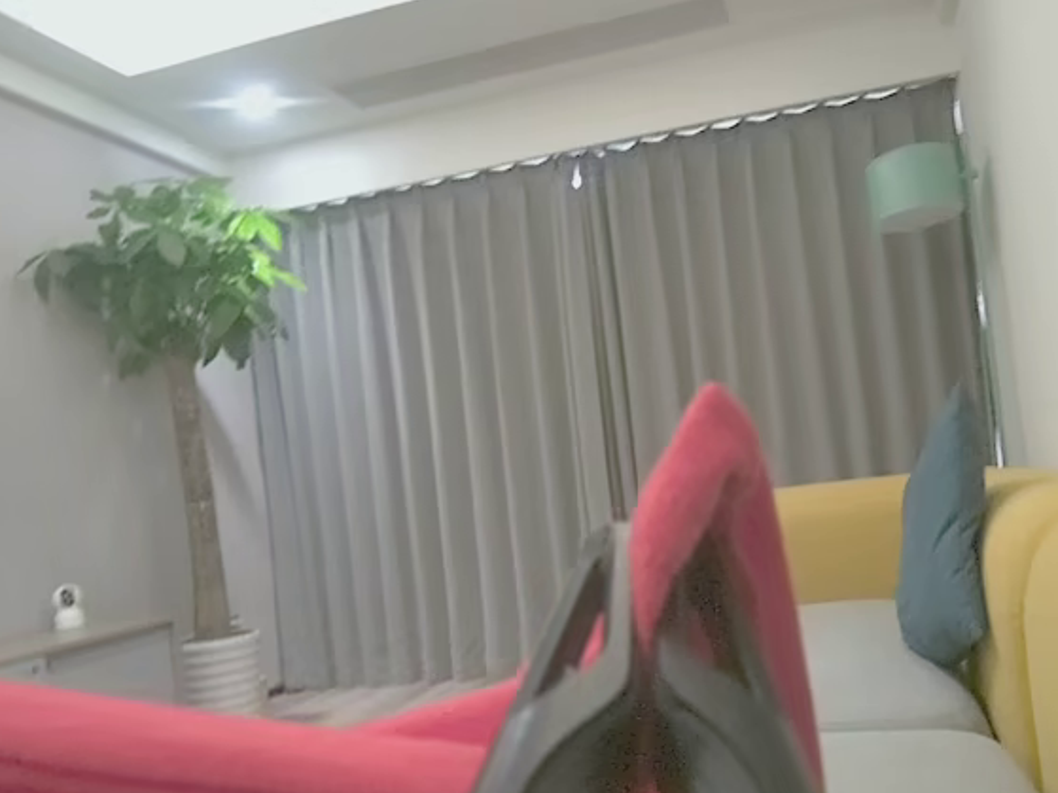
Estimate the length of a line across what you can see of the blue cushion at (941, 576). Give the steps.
Real size ≈ 45.8 cm
Edges: (941, 411), (941, 667)
Size in the image = 667 − 411 = 256 px
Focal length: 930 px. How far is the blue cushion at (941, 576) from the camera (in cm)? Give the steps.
Depth = focal length × real size ÷ size in the image = 930 × 45.8 ÷ 256 = 166.4 cm
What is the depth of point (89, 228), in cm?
321.9
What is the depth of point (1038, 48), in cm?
213.7
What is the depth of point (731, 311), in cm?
359.3
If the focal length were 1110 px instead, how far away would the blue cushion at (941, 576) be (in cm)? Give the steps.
Depth = focal length × real size ÷ size in the image = 1110 × 45.8 ÷ 256 = 198.6 cm
